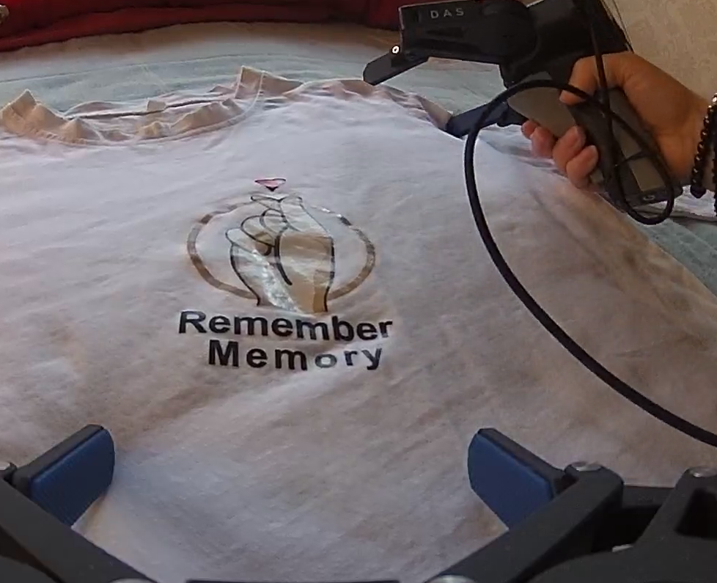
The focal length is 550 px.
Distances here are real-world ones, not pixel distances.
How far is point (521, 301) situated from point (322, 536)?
0.461 ft

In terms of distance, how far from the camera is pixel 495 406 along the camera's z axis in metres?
0.180

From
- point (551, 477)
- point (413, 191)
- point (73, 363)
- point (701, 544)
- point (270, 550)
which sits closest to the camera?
point (701, 544)

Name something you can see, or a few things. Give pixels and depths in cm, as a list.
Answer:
- white T-shirt [122,278]: 19.3 cm

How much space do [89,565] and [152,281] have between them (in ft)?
0.477

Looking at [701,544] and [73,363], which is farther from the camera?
[73,363]

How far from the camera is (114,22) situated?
0.546 m

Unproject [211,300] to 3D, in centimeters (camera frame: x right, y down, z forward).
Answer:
(-5.3, 0.3, 19.2)

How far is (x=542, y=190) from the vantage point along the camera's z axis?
13.18 inches

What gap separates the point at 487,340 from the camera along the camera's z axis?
206mm

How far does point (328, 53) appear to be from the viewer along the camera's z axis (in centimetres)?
57.8

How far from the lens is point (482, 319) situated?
21.5 centimetres

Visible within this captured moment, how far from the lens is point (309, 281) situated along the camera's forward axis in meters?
0.212

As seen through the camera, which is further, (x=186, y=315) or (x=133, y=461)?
(x=186, y=315)

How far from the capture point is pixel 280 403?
0.163 meters

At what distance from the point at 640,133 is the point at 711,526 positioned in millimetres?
261

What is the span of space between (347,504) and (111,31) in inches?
24.25

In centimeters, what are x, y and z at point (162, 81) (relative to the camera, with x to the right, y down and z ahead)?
(-16.0, -17.8, 41.2)
